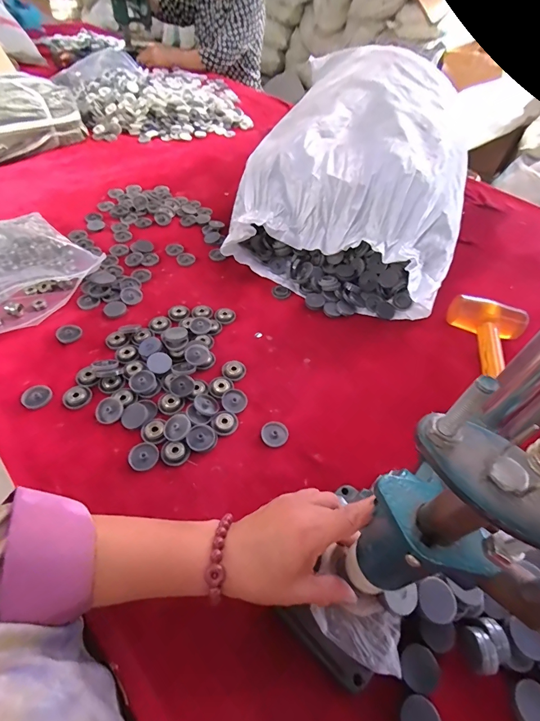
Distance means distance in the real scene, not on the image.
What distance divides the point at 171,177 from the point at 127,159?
0.569 feet

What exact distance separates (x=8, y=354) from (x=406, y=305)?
0.636 metres

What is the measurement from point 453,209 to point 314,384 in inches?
17.70

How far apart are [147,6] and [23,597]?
7.617ft

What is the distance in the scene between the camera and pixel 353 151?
68.0 centimetres

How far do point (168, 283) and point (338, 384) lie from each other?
0.353m

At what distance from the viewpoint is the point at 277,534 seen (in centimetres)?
26.8

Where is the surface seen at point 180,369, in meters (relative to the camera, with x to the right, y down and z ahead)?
(-0.125, 0.012, 0.495)

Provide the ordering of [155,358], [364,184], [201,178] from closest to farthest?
[155,358] < [364,184] < [201,178]

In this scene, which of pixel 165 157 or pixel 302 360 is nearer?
pixel 302 360

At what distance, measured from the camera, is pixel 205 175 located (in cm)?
92.7

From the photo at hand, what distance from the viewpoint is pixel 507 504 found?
14.1cm

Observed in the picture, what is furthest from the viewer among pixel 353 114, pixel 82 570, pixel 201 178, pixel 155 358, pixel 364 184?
pixel 201 178

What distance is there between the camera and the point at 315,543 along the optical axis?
26.5cm

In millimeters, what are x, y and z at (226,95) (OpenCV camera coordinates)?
(-176, -1070, 1425)

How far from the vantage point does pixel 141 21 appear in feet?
5.493

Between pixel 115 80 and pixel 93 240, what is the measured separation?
2.698 feet

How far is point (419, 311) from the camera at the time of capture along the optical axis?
0.608 metres

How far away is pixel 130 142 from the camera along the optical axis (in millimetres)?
1043

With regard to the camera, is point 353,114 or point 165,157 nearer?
point 353,114

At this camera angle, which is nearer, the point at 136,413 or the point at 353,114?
the point at 136,413

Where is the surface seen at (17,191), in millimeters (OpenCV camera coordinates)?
(-621, -415, 865)

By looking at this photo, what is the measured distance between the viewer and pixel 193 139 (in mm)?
1099
